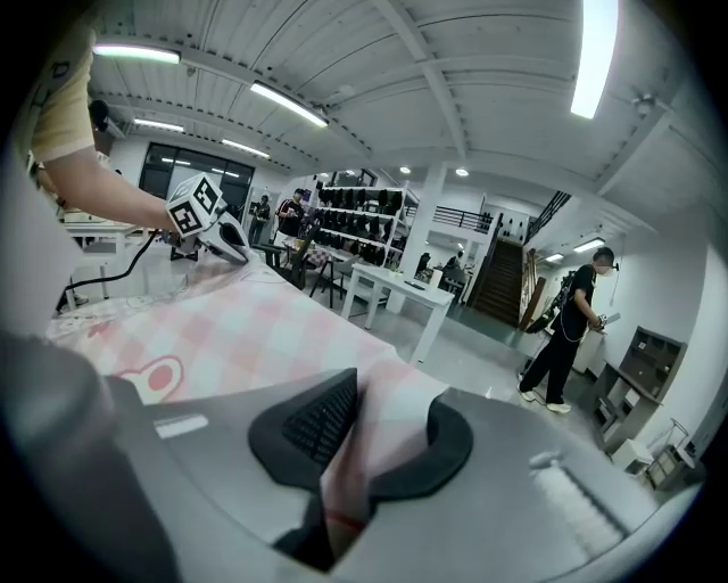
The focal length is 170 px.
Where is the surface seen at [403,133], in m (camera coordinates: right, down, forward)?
(0.544, -2.414, 2.163)

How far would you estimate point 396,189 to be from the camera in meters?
2.189

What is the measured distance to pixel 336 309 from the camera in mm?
2287

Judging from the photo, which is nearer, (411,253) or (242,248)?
(242,248)

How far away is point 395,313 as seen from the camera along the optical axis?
2.784m

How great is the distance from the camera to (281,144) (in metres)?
3.109

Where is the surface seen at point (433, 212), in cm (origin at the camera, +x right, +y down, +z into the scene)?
(103.8, -117.1, 251.7)

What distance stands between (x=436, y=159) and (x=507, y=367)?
332.6 cm

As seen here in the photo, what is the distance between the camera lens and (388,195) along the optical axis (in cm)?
228.6

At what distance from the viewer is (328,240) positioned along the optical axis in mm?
3078

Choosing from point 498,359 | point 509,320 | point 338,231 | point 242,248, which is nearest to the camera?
point 242,248

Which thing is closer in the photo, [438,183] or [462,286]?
[438,183]

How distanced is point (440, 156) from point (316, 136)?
2448 mm

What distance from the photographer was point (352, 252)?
2.730 m

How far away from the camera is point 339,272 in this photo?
2394mm

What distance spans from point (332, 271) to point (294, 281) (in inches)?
27.78

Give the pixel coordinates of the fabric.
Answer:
[249, 330]

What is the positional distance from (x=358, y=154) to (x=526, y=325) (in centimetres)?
523.4
